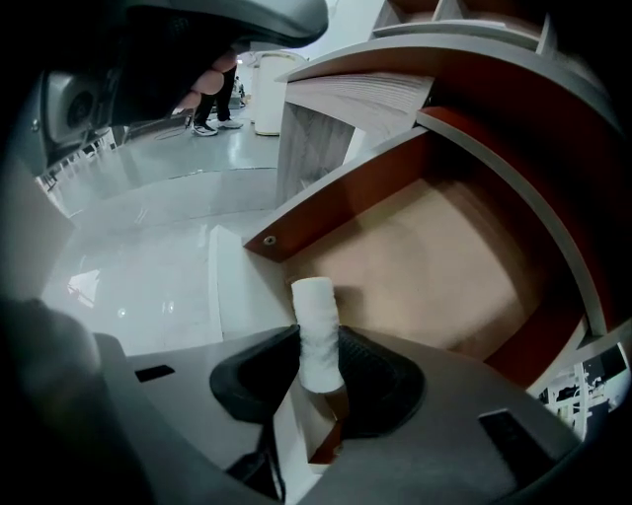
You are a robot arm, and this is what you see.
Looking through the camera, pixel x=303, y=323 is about 4.0 in away.
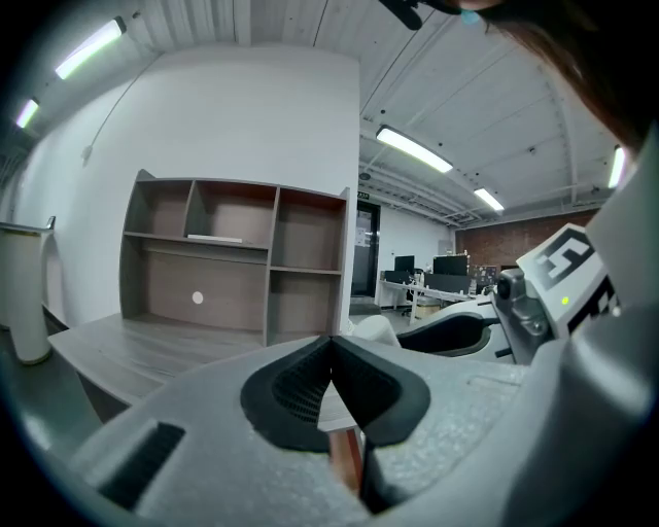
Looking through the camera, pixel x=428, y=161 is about 63.1 in away.
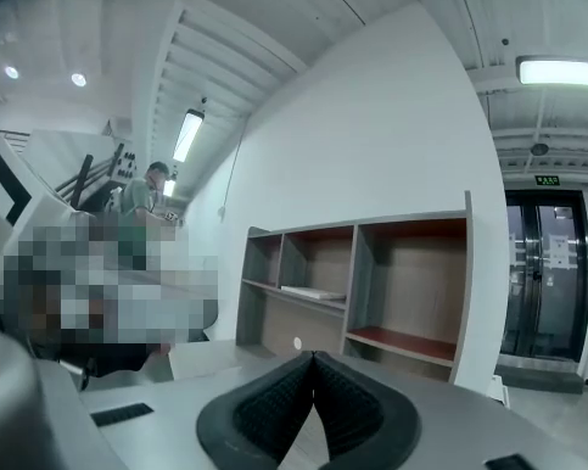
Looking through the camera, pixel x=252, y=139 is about 64.5 in away.
